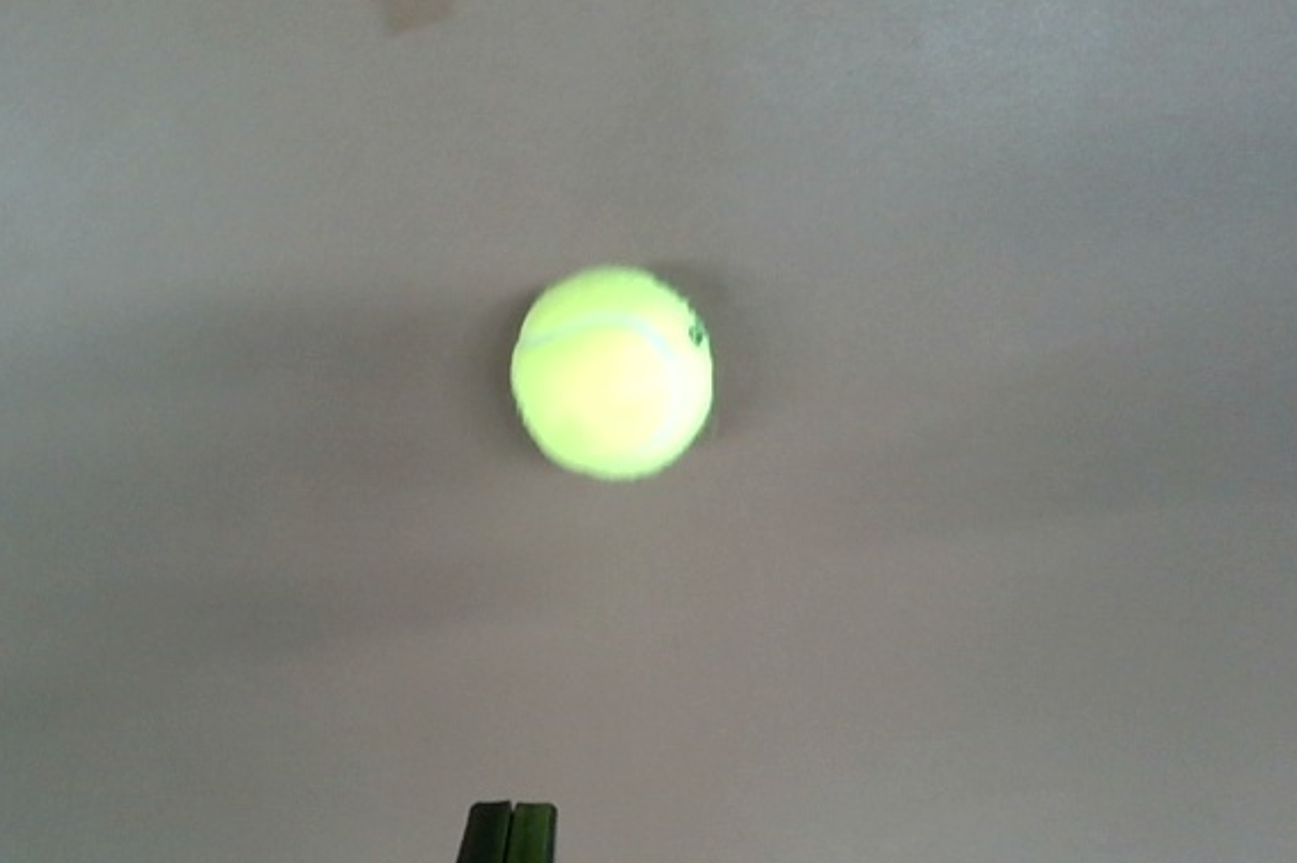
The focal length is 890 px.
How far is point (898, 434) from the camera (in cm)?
33.3
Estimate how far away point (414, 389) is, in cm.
32.6
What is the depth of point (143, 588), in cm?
35.5
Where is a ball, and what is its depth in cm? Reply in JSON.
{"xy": [611, 359], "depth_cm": 28.3}
